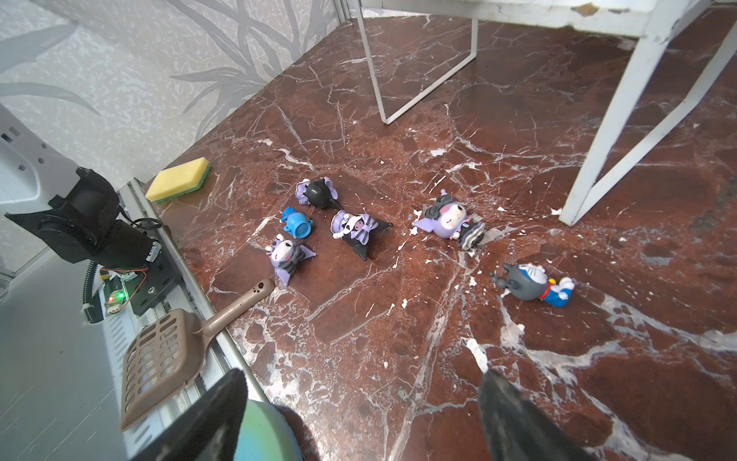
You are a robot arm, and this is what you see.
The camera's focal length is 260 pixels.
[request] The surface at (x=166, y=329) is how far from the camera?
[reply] 29.8 cm or so.
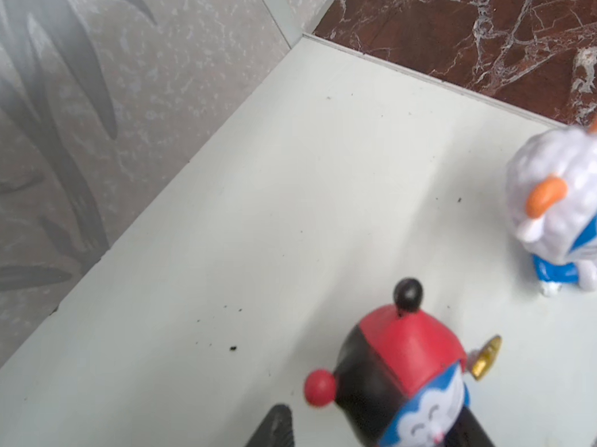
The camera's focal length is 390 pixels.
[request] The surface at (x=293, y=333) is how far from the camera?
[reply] 13.9 cm or so.
